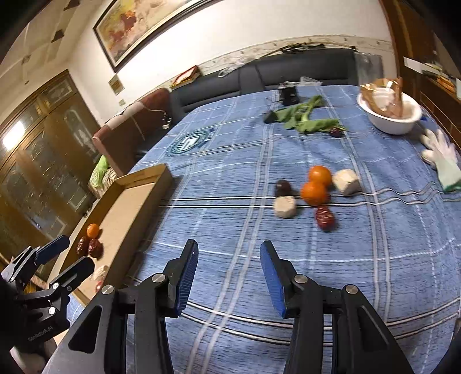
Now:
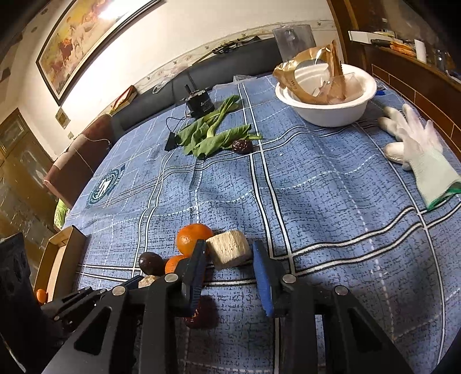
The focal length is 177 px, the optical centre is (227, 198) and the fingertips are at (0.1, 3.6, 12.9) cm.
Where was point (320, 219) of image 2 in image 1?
[387, 179]
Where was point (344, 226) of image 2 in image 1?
[399, 185]
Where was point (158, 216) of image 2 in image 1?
[276, 162]
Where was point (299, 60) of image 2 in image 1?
[377, 85]
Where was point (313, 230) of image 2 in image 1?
[385, 182]
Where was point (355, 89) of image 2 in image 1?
[408, 112]
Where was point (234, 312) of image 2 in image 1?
[346, 221]
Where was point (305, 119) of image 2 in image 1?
[374, 125]
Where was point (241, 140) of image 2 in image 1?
[335, 128]
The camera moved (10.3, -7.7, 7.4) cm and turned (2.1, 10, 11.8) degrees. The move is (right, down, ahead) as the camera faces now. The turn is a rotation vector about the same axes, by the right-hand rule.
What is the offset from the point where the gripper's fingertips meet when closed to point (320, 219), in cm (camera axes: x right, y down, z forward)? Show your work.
Same point in image 1: (387, 179)
Lens distortion: too large to triangulate
Estimated depth ≈ 12.9 cm
Right of the camera ≈ 7.5 cm
Down from the camera ≈ 1.7 cm
From the fingertips = (right, down, depth) - fingertips = (7.5, 1.7, 12.9) - (0.1, 3.6, 12.9) = (7.4, -1.9, 0.0) cm
Would the fingertips close on that exact spot? no
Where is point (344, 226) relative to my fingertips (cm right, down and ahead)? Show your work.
Same point in image 1: (399, 185)
Lens distortion: too large to triangulate
Estimated depth ≈ 11.7 cm
Right of the camera ≈ 9.2 cm
Down from the camera ≈ 2.2 cm
From the fingertips = (right, down, depth) - fingertips = (9.2, 2.2, 11.7) - (0.1, 3.6, 12.9) = (9.1, -1.4, -1.2) cm
Would the fingertips close on that exact spot? no
